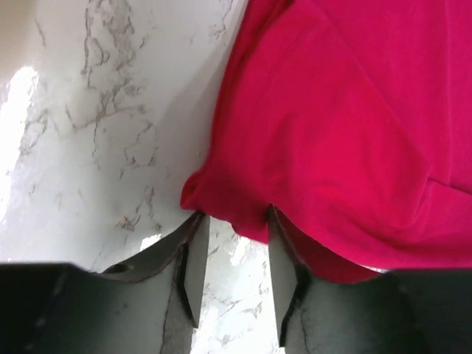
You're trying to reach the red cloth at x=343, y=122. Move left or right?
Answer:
I'm going with right.
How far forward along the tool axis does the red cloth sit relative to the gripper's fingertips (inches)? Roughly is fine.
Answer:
Looks like 2 inches.
